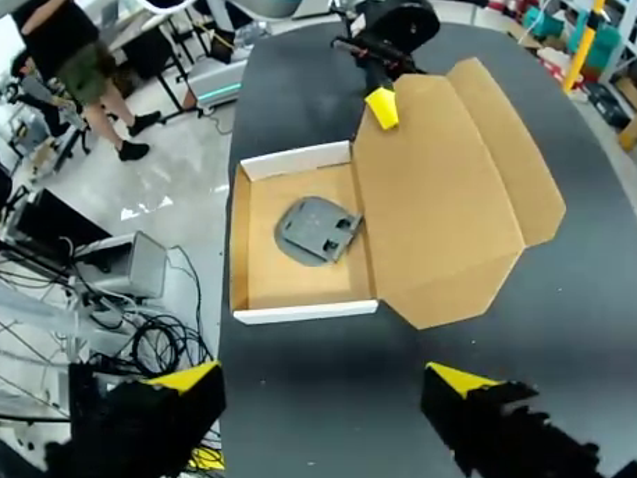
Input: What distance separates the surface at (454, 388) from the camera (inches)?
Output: about 3.0 in
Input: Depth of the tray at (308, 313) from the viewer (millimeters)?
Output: about 280 mm
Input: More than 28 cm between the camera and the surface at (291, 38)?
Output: yes
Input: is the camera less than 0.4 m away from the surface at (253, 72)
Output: no
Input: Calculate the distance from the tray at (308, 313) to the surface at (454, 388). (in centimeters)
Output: about 21.2 cm
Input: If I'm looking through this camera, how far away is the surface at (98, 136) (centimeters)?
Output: about 199.3 cm
